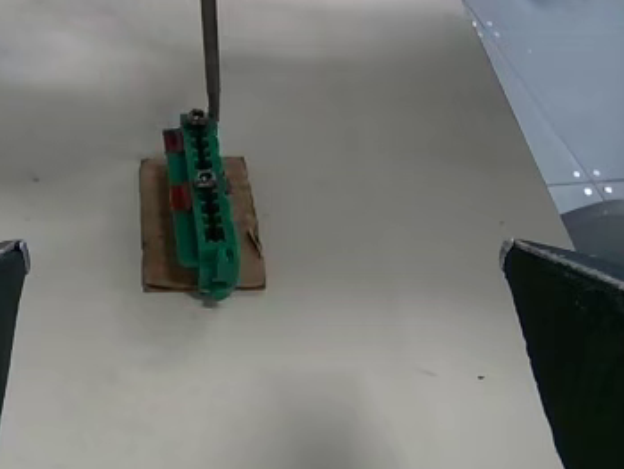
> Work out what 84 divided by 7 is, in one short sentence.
84 divided by 7 is 12.
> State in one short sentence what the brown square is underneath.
The brown square is under the green slotted part.
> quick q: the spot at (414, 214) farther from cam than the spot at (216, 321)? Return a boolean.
true
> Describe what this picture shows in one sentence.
A long green slotted plastic part with metal pieces and red patches rests on a brown cardboard-like square on a pale surface, with dark gripper jaws at both sides and a thin dark rod at the top.
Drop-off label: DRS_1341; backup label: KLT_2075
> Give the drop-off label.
DRS_1341
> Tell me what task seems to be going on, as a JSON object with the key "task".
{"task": "handling or working on a green slotted part with a gripper"}
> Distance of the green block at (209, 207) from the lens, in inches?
6.0
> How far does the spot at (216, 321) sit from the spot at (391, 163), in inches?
2.8
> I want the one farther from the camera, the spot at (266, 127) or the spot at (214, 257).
spot at (266, 127)
